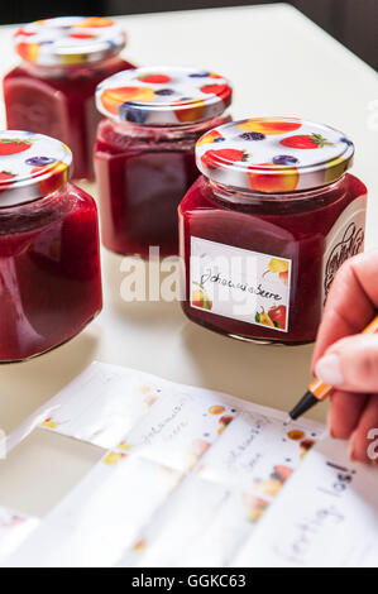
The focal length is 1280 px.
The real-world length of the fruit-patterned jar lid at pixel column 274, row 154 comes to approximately 6.8 cm.
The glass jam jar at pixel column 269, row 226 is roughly 8.2 cm across.
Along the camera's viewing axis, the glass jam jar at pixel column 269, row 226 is 55.4 cm out.
